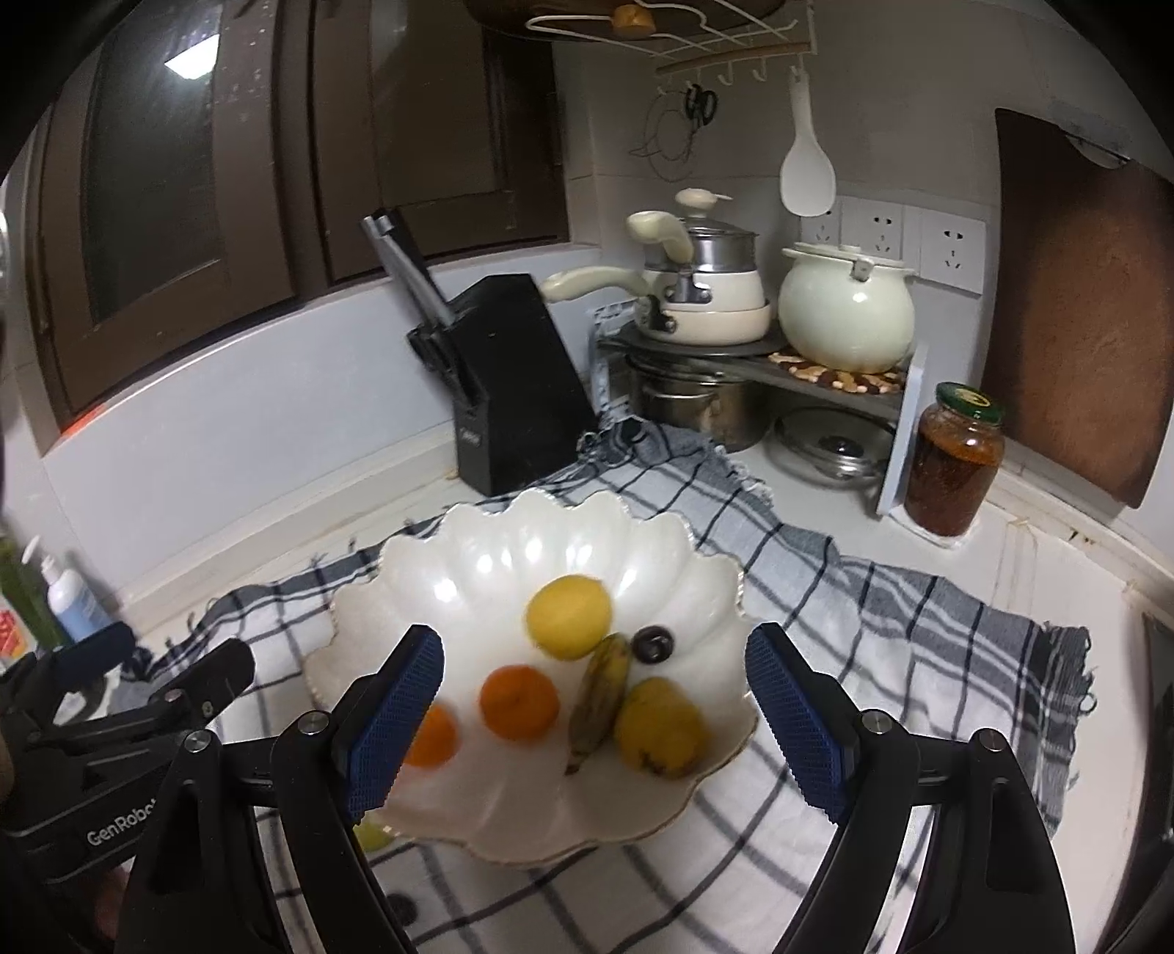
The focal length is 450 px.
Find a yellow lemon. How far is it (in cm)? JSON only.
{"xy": [569, 615], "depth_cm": 28.4}
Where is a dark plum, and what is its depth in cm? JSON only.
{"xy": [654, 644], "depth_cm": 28.6}
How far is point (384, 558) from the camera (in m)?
0.320
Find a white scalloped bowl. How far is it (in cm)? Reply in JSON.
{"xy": [456, 573], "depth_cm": 35.1}
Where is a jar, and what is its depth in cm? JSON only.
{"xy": [952, 459], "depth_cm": 33.1}
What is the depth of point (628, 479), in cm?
51.0
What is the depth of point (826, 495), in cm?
46.2
